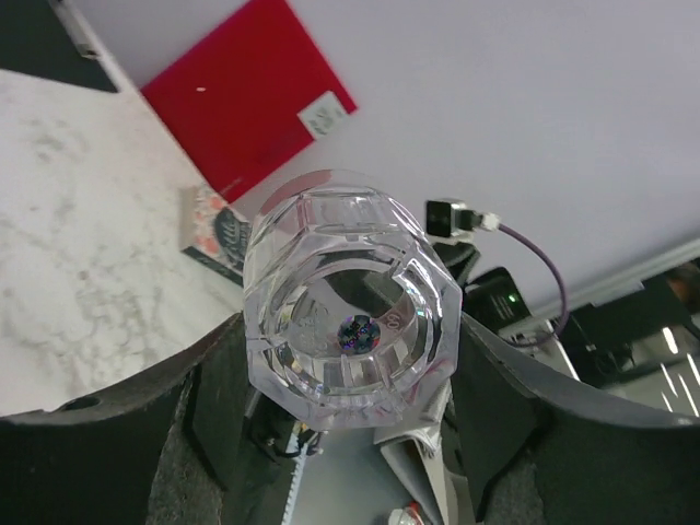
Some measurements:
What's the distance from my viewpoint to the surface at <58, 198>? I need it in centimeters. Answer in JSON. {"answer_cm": 47.5}
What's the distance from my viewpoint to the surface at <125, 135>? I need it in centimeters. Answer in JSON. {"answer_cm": 63.2}
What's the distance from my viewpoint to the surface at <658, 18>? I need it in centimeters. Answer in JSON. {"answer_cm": 67.3}
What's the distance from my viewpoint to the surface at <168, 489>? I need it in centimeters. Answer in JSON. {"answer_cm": 7.5}
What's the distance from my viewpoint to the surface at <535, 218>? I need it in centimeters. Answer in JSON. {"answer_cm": 81.2}
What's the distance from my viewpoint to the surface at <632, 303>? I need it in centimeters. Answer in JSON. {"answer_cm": 95.9}
